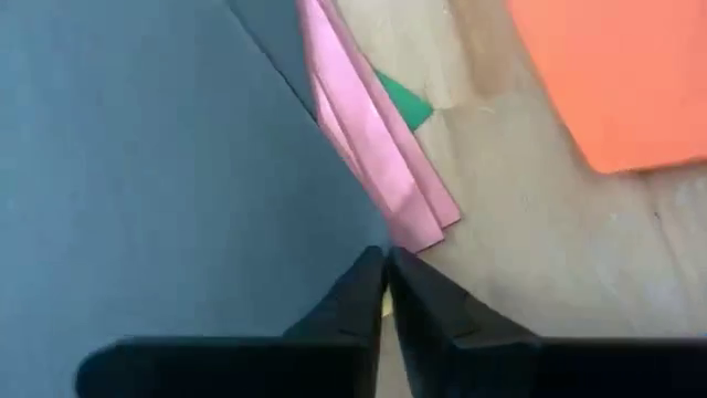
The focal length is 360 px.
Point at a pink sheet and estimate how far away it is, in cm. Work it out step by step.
Position in the image: (361, 122)
Endpoints: (332, 143), (393, 105)
Apparent size = sqrt((393 - 332)^2 + (143 - 105)^2) = 72 px
True size: about 2.6 cm
Distance from the camera = focal length * true size / apparent size = 360 * 2.6 / 72 = 13.0 cm
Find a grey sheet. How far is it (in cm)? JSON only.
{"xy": [190, 217], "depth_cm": 13.1}
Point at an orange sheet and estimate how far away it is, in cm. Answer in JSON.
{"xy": [616, 50], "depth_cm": 11.6}
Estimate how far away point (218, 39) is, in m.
0.15
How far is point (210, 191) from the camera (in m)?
0.13
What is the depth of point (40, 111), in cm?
15.6
